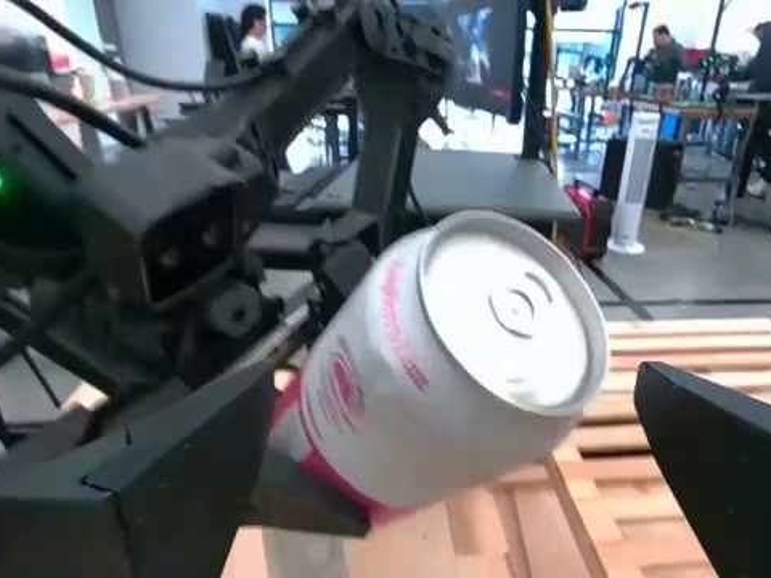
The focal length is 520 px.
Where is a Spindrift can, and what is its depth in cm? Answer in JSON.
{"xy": [442, 390], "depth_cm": 11.2}
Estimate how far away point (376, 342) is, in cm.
12.0
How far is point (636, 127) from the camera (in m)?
3.31
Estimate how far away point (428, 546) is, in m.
0.44
